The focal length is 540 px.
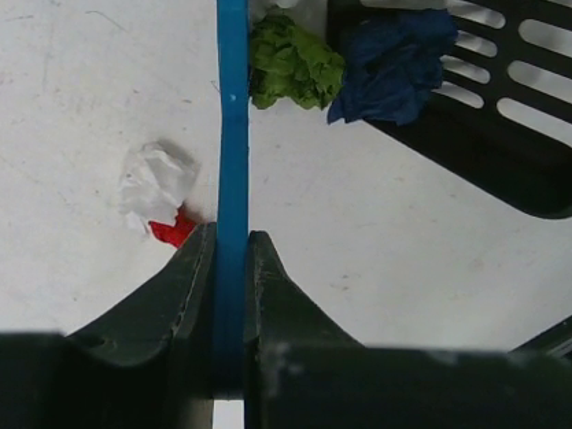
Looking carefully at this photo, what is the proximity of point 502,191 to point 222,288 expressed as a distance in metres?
0.12

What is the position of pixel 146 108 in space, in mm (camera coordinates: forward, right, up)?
(263, -70, 53)

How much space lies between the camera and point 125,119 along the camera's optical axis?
0.27 meters

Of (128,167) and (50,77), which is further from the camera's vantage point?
(128,167)

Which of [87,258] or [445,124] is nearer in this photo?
[445,124]

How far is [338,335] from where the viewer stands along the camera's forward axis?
0.08 m

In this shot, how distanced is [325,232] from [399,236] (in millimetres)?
40

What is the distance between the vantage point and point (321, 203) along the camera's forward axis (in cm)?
28.9

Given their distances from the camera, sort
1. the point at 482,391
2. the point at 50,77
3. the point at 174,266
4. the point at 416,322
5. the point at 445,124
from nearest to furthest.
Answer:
the point at 482,391 → the point at 174,266 → the point at 445,124 → the point at 50,77 → the point at 416,322

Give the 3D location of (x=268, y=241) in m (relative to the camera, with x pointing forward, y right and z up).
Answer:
(0.133, -0.004, -0.007)

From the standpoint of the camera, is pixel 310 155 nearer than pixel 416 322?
Yes

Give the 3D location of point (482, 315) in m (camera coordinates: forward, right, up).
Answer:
(0.333, 0.116, -0.060)

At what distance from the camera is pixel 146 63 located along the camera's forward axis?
9.58 inches

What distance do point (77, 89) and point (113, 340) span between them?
21.9 centimetres

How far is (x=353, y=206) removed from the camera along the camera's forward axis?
0.29 meters

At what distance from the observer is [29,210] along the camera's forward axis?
339 mm

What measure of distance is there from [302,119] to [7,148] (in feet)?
0.58

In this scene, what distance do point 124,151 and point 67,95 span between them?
0.04m

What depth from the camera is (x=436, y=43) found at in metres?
0.20

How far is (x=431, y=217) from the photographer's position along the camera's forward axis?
0.926 ft

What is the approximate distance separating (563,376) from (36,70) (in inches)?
10.82

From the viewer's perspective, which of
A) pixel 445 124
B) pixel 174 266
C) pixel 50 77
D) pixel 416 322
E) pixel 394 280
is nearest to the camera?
pixel 174 266

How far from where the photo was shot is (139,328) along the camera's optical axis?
8.2cm
